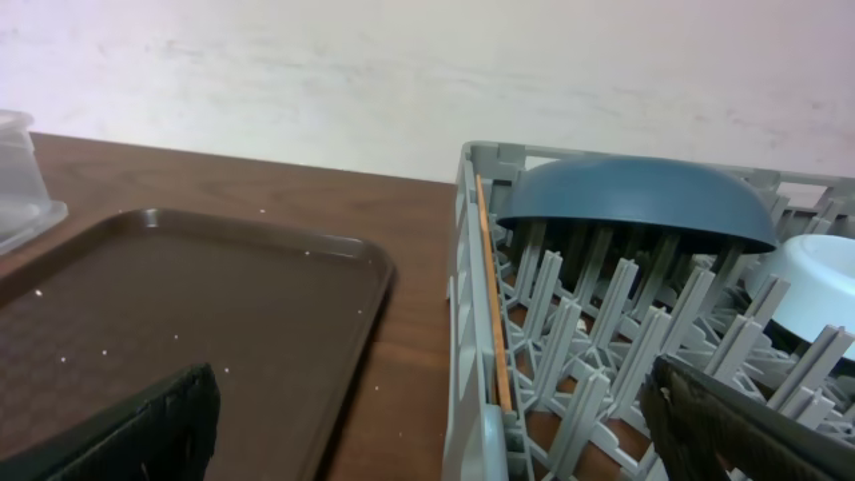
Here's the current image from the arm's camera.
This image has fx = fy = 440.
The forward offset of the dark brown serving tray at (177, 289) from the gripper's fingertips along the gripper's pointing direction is 0.246 metres.
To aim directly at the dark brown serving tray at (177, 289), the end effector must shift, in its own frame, down.
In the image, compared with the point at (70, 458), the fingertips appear higher.
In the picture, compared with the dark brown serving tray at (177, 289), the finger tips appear lower.
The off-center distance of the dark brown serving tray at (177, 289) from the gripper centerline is 0.214 metres to the left.
